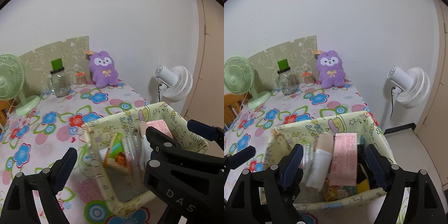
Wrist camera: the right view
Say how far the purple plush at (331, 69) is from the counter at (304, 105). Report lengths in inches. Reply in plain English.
The vector from the purple plush at (331, 69) to the counter at (304, 105) has a length of 8.6 inches.

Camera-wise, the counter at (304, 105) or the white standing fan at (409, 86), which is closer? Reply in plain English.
Depth-wise, of the counter at (304, 105) and the white standing fan at (409, 86), the nearer is the counter.

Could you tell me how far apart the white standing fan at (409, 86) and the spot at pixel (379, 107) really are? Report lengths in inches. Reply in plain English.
The direct distance between the white standing fan at (409, 86) and the spot at pixel (379, 107) works out to 14.2 inches.

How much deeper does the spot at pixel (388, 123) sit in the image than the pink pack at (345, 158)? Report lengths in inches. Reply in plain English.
Depth-wise, the spot at pixel (388, 123) exceeds the pink pack at (345, 158) by 34.5 inches.

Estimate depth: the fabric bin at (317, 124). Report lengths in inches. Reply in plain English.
The range from the camera to the fabric bin at (317, 124) is 7.7 inches.

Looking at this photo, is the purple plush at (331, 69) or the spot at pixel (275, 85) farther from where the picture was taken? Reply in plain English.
Of the purple plush at (331, 69) and the spot at pixel (275, 85), the one with the larger depth is the spot at pixel (275, 85).

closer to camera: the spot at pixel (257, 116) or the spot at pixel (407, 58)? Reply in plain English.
For the spot at pixel (257, 116) versus the spot at pixel (407, 58), closer to the camera is the spot at pixel (257, 116).

